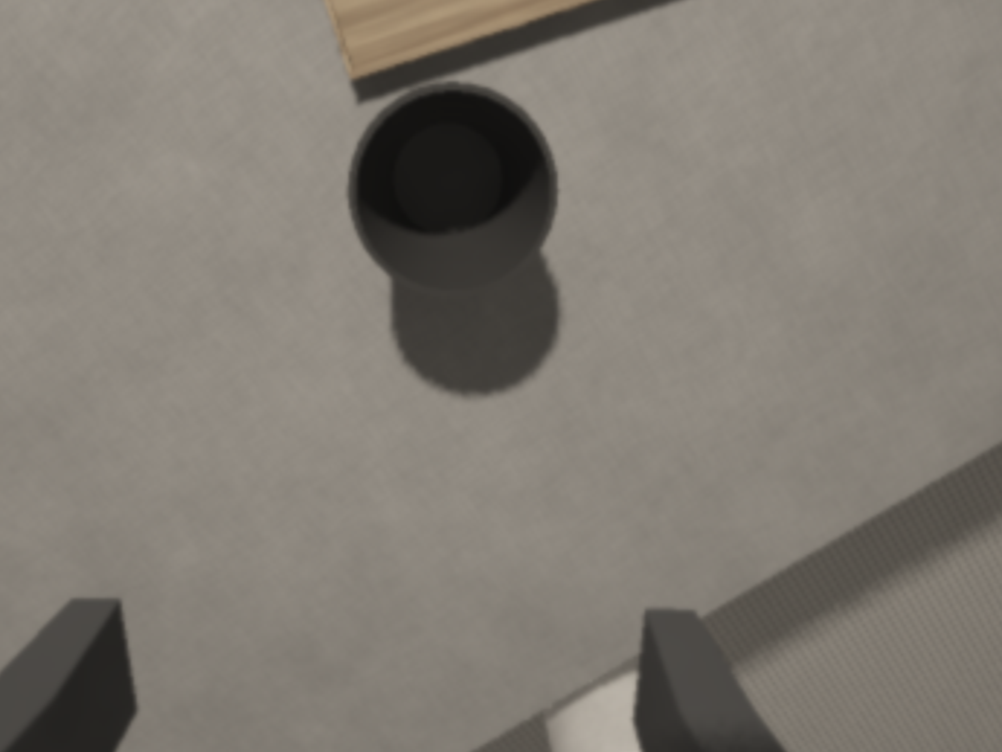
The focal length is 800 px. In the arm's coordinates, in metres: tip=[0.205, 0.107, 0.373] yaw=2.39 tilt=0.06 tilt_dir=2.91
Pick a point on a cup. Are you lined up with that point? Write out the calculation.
Cup: pixel (451, 190)
Where the gripper would land: (412, 260)
Gap right in the picture ≈ 0.019 m
Gap up in the picture ≈ 0.035 m
Picture right, in the arm's axes = (cos(yaw), sin(yaw)) = (cos(2.39), sin(2.39)) = (-0.731, 0.683)
Picture up, in the arm's axes = (-sin(yaw), cos(yaw)) = (-0.683, -0.731)
Move = gap right · picture right + gap up · picture up = 0.019 · (-0.731, 0.683) + 0.035 · (-0.683, -0.731) = (-0.038, -0.013) m
Goal = tip + move = (0.205, 0.107) + (-0.038, -0.013) = (0.167, 0.094) m
Distance to move = √((-0.038)² + (-0.013)²) = 0.040 m
Lined up (within 0.02 m)? 0.040 ≥ 0.02, so no
